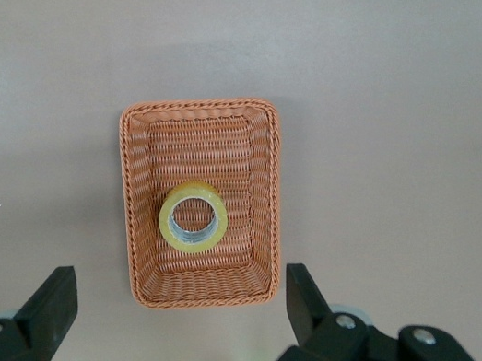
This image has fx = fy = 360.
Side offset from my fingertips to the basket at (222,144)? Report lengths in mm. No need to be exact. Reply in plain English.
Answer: The arm's lateral step to align the jaws with the basket is 45 mm right.
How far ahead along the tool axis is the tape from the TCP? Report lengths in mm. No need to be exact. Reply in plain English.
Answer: Along where the gripper points, the separation between its tips and the tape is 412 mm.
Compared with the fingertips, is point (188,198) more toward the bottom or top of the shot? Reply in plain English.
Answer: Point (188,198) is closer to the top edge than the fingertips.
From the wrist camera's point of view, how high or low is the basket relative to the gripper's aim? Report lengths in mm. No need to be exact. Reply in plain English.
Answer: In gripper coordinates, the vertical delta from the gripper's pointing axis to the basket is 4 mm up.
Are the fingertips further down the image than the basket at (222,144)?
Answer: Yes.
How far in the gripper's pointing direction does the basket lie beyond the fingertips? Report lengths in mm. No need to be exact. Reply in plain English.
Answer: For the fingertips to be even with the basket, the arm must advance 445 mm.
